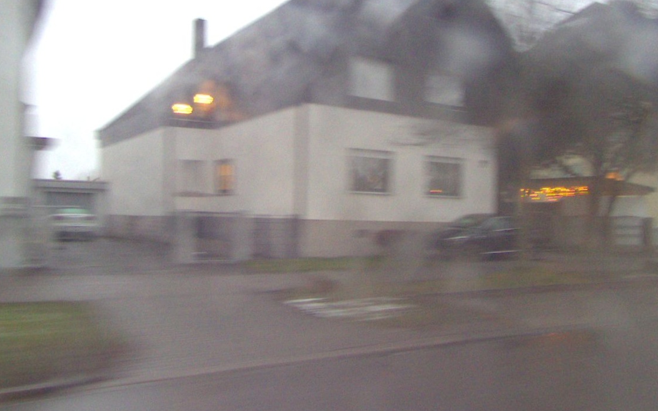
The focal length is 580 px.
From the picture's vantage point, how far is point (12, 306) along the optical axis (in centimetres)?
718

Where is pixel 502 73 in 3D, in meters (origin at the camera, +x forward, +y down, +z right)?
(11.89, -2.50, 3.38)

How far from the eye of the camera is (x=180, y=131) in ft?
71.6

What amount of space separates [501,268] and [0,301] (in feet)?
32.9

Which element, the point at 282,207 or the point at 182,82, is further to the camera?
the point at 182,82

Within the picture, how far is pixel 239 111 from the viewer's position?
20542 millimetres

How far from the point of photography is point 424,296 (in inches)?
383

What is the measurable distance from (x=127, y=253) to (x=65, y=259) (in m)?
2.12

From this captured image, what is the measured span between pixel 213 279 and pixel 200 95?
13503 millimetres

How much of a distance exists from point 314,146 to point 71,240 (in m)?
8.47

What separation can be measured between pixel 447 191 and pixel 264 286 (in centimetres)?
1122

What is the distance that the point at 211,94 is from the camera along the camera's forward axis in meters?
22.6

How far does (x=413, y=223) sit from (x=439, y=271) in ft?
14.5

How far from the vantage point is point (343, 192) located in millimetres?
17978

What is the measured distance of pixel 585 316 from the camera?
31.3 feet

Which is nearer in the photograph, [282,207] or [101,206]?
[282,207]

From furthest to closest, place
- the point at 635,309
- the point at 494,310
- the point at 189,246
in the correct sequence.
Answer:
the point at 189,246 > the point at 635,309 > the point at 494,310

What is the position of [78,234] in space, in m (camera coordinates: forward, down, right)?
(22.30, 1.13, -10.03)

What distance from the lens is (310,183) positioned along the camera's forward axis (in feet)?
56.7

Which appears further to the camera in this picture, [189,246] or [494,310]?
[189,246]

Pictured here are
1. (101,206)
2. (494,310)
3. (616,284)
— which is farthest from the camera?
(101,206)

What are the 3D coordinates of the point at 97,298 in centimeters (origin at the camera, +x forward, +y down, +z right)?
(868, 138, -360)

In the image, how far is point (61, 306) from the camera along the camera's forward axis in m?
7.63
